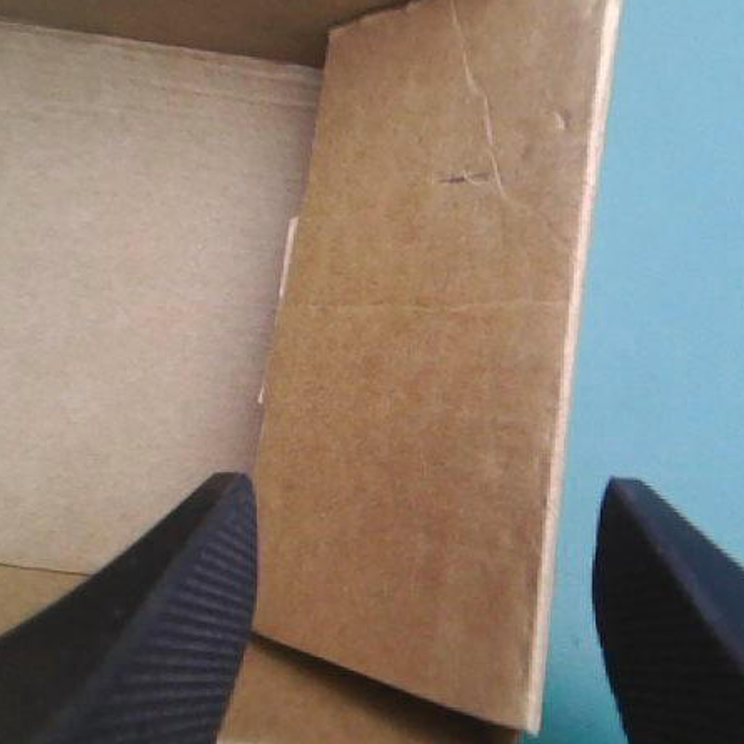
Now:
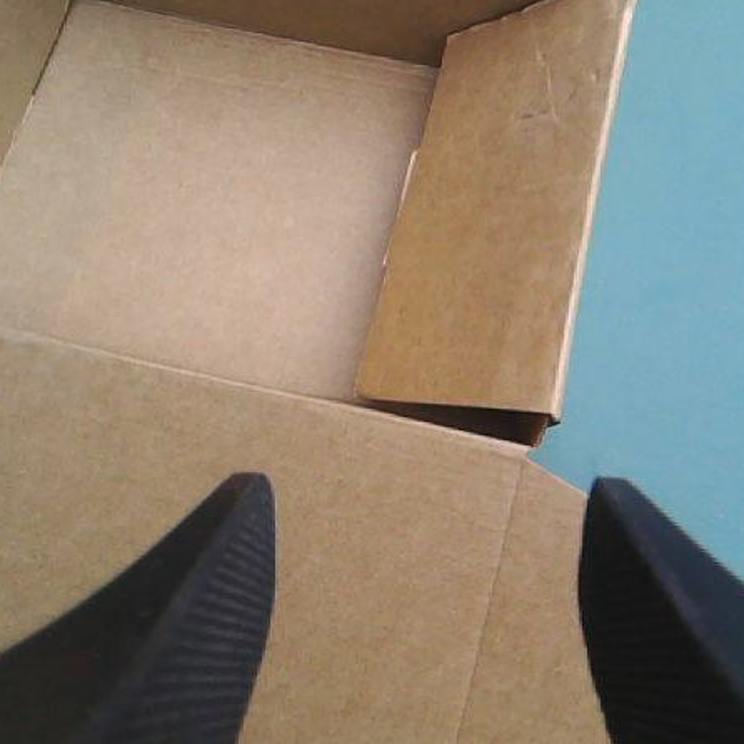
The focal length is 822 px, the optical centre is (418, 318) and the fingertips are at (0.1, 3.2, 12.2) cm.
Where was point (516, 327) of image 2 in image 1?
[459, 560]
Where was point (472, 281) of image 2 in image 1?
[389, 459]
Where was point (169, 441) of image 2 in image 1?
out of view
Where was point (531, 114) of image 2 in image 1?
[462, 177]
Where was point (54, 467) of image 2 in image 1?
out of view
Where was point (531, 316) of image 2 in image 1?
[482, 544]
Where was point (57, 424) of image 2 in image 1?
out of view
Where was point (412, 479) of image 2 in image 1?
out of view
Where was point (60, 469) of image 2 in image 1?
out of view
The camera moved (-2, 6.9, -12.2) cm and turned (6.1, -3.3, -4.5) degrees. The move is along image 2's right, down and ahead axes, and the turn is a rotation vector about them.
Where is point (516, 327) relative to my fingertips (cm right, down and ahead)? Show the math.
Match in image 1: (459, 560)
Lens distortion: small
With the camera's turn undone = (459, 560) rotated by (-6.1, 3.3, 4.5) degrees = (486, 664)
Disparity in y = 664 − 327 = 337 px
Pixels from centre = 664 − 318 = 346 px
Depth = (focal length × move down − pixels from centre × move ahead) / disparity = (822 × 6.9 − 346 × (-12.2)) / 337 = (5671.8 − (-4221.2)) / 337 = 9893 / 337 = 29.4 cm
Right of the camera = (x − centre x) × depth / focal length = (516 − 418) × 29.4 / 822 = 3.5 cm
Down from the camera = (y − centre y) × depth / focal length = (327 − 318) × 29.4 / 822 = 0.3 cm
Offset = (right, down, depth) − fingertips = (3.5, 0.3, 29.4) − (0.1, 3.2, 12.2) = (3.4, -2.9, 17.2) cm
If I closed now, would that point be between the fingertips? no
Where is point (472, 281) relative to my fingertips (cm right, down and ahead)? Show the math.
Match in image 1: (389, 459)
Lens distortion: small
With the camera's turn undone = (389, 459) rotated by (-6.1, 3.3, 4.5) degrees = (421, 550)
Disparity in y = 550 − 281 = 269 px
Pixels from centre = 550 − 318 = 232 px
Depth = (focal length × move down − pixels from centre × move ahead) / disparity = (822 × 6.9 − 232 × (-12.2)) / 269 = (5671.8 − (-2830.4)) / 269 = 8502.2 / 269 = 31.6 cm
Right of the camera = (x − centre x) × depth / focal length = (472 − 418) × 31.6 / 822 = 2.1 cm
Down from the camera = (y − centre y) × depth / focal length = (281 − 318) × 31.6 / 822 = -1.4 cm
Offset = (right, down, depth) − fingertips = (2.1, -1.4, 31.6) − (0.1, 3.2, 12.2) = (2.0, -4.6, 19.4) cm
If I closed now, would that point be between the fingertips? no
